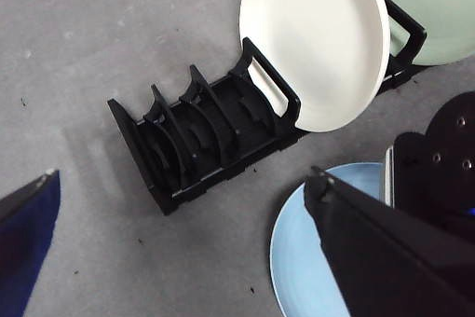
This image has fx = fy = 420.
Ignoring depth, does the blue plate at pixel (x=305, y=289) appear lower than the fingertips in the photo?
Yes.
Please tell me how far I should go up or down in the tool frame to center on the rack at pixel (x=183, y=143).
0.121 metres down.
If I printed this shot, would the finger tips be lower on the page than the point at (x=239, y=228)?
No.
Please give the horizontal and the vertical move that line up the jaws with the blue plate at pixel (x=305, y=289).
0.115 metres right and 0.238 metres down.
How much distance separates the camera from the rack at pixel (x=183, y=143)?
0.425 metres.
